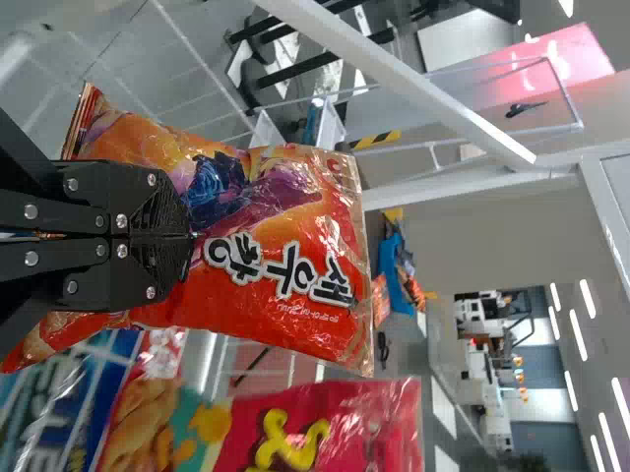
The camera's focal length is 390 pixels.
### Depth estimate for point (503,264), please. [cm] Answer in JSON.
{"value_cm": 201.3}

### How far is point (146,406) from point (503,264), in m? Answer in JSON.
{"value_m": 2.055}

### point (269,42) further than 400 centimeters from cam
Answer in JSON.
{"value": false}

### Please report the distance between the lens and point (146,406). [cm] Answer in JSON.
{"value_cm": 26.5}

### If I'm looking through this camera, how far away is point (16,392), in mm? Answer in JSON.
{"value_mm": 283}

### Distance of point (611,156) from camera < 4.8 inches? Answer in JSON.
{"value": false}

